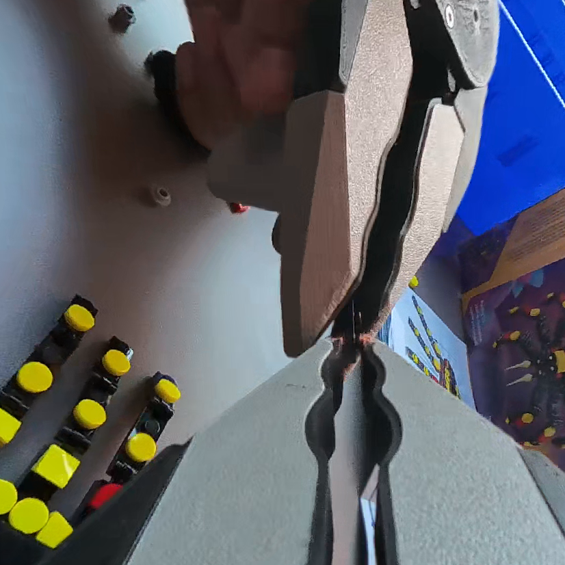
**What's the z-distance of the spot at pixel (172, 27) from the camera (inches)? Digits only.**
11.1

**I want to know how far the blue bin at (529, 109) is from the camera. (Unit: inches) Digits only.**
13.6

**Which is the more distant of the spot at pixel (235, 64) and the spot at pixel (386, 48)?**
spot at pixel (235, 64)

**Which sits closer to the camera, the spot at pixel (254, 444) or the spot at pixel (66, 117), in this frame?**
spot at pixel (254, 444)

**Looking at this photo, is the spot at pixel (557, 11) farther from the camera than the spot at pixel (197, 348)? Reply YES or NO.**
YES

